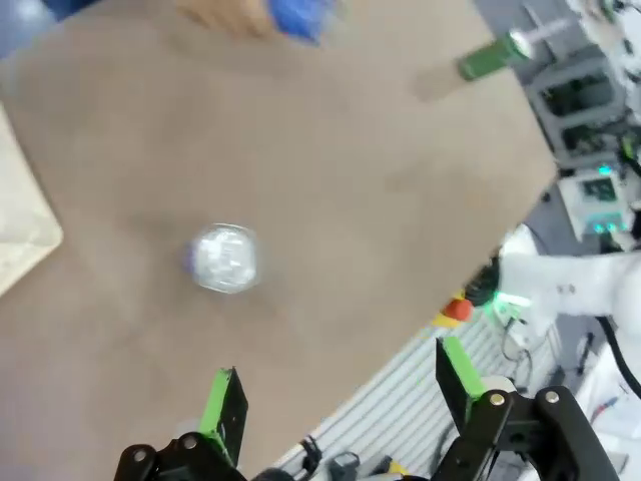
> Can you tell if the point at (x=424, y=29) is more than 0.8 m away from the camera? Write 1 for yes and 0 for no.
0
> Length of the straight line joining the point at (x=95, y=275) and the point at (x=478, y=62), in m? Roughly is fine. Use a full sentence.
The point at (x=95, y=275) and the point at (x=478, y=62) sit about 0.63 m from each other.
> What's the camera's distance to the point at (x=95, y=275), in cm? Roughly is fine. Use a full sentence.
The point at (x=95, y=275) has a depth from the camera of 33 cm.
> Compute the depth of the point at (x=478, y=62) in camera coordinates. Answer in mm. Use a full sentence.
From the lens, the point at (x=478, y=62) is about 514 mm away.
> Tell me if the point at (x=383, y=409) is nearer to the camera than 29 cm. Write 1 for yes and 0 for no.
0
